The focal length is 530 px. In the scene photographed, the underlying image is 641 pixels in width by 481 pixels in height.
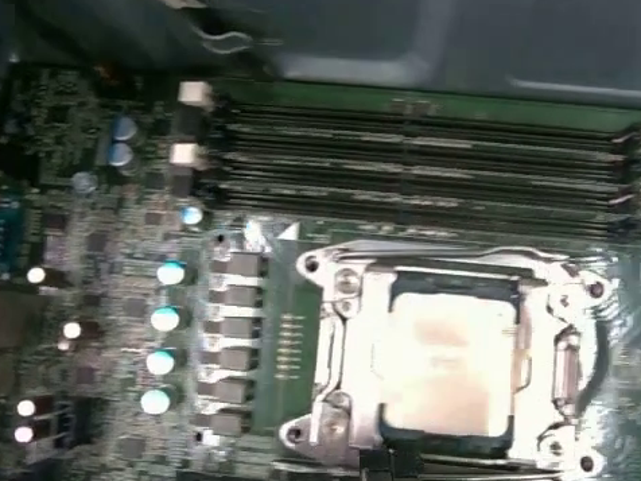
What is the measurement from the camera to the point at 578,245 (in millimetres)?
171

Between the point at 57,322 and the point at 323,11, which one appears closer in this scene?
the point at 323,11

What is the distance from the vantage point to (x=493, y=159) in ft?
0.578

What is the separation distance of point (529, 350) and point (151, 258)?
0.129 meters

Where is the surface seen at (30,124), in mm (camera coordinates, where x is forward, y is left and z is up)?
(198, 102, 41)

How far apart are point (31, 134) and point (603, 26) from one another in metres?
0.188

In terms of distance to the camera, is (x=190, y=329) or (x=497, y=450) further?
(x=190, y=329)

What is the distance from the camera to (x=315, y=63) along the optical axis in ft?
0.610

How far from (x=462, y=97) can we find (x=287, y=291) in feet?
0.292

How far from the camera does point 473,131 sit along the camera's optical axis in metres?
0.177

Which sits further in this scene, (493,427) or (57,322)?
(57,322)

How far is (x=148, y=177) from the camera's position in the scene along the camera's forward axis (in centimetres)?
19.0

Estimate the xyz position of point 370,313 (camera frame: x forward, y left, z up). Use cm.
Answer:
(17.0, -1.6, -2.3)

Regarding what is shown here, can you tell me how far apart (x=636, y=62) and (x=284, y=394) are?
0.489ft

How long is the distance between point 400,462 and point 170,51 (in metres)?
0.149

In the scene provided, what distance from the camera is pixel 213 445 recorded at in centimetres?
17.5

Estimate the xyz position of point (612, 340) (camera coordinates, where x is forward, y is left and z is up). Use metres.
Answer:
(0.166, -0.096, -0.033)

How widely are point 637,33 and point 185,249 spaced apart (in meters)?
0.151

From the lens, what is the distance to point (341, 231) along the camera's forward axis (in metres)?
0.180

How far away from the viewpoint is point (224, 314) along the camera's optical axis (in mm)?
178

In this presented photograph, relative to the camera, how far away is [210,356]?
17.8 centimetres
